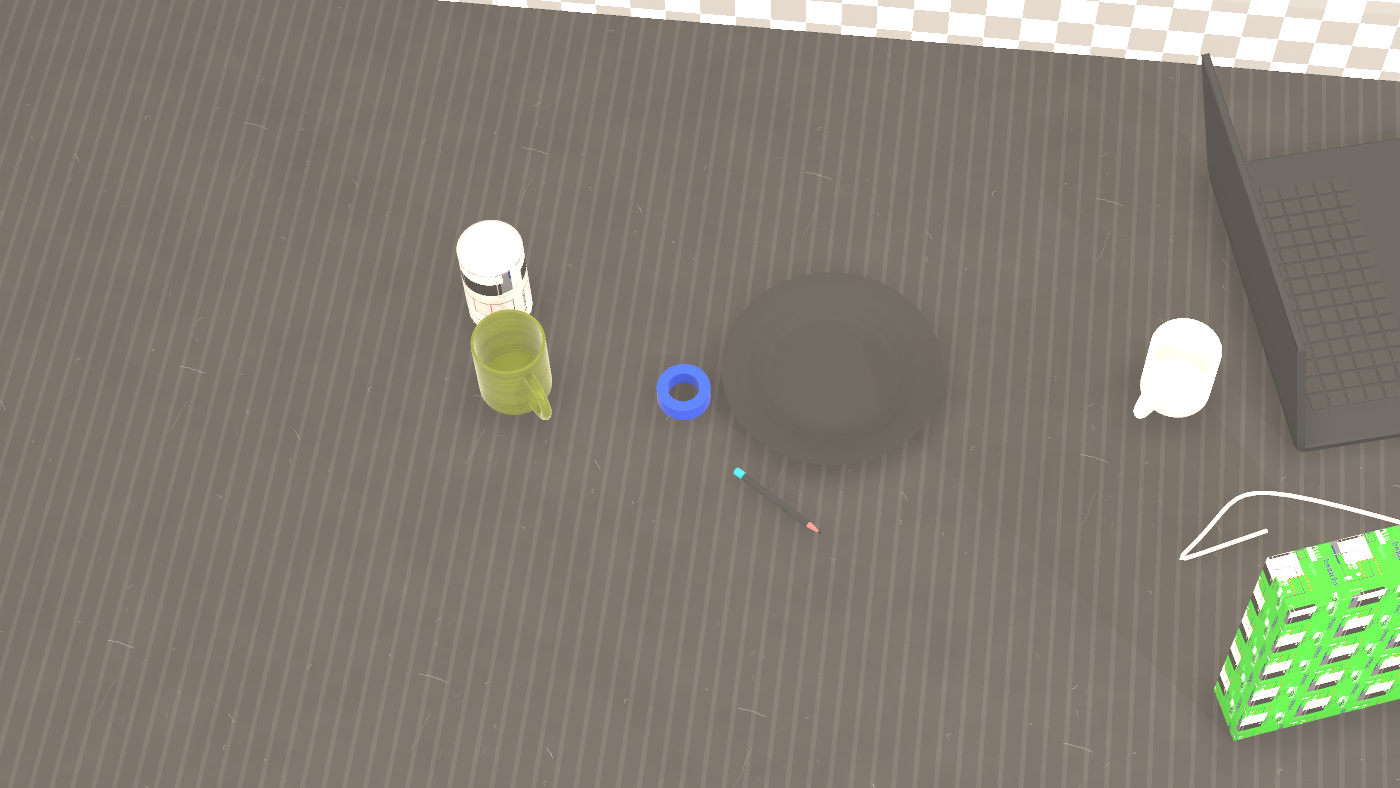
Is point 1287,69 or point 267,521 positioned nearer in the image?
point 267,521

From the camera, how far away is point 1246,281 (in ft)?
8.224

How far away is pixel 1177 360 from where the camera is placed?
2494 millimetres

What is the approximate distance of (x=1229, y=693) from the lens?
2.276m

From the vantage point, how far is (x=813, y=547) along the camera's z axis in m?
2.408

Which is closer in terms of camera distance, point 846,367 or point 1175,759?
point 1175,759

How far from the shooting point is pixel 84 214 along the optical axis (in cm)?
262.1

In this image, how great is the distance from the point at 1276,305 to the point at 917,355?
1.212 ft

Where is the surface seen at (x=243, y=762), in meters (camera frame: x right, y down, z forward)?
(-0.429, 0.346, 2.316)

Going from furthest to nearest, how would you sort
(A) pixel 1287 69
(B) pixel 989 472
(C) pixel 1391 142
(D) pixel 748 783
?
(A) pixel 1287 69
(C) pixel 1391 142
(B) pixel 989 472
(D) pixel 748 783

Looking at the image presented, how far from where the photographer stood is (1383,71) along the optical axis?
9.630 ft

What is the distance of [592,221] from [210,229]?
404 millimetres

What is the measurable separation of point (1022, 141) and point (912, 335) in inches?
10.94

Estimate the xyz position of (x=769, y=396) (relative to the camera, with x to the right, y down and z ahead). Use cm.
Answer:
(7.0, 0.3, 248.5)

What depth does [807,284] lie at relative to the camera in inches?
99.78

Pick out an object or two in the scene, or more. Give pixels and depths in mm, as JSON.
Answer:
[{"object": "can", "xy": [493, 269], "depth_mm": 2430}]

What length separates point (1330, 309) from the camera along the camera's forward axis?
250.8cm

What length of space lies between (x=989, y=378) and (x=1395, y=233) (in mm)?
456
